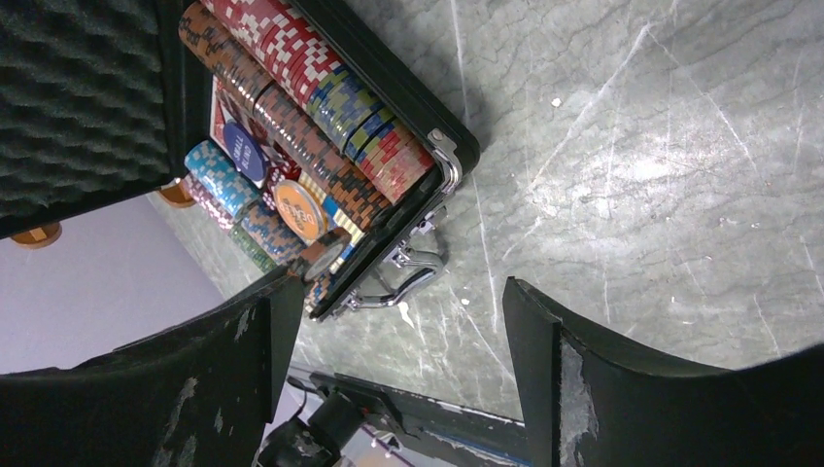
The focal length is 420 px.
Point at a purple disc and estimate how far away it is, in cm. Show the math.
Position in the image: (244, 150)
Edges: (226, 124), (264, 180)
Size in pixels = sqrt((264 - 226)^2 + (180 - 124)^2) = 68 px
True size: about 4.8 cm
Distance = focal length * true size / size in pixels = 420 * 4.8 / 68 = 29.6 cm
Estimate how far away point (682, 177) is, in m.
0.177
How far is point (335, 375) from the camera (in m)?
0.611
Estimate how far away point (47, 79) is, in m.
0.271
